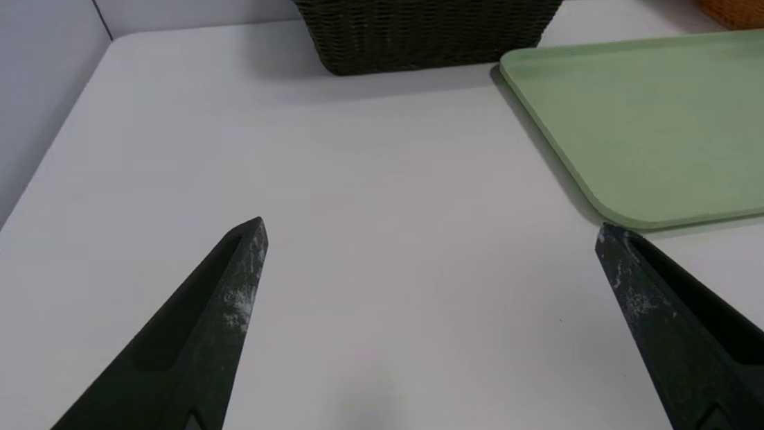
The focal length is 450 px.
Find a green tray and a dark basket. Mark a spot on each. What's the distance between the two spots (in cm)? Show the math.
Green tray: at (690, 123), depth ≈ 39.4 cm
Dark basket: at (382, 32), depth ≈ 42.9 cm
Offset in the image plane ≈ 29.2 cm
Depth offset = 42.9 − 39.4 = 3.5 cm
Distance = √(offset in the image plane² + depth offset²) = √(29.2² + 3.5²) = 29.4 cm
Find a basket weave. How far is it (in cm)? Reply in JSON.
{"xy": [739, 15], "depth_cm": 53.3}
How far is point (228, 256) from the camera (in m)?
0.10
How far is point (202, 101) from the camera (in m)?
0.43
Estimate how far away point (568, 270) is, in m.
0.29
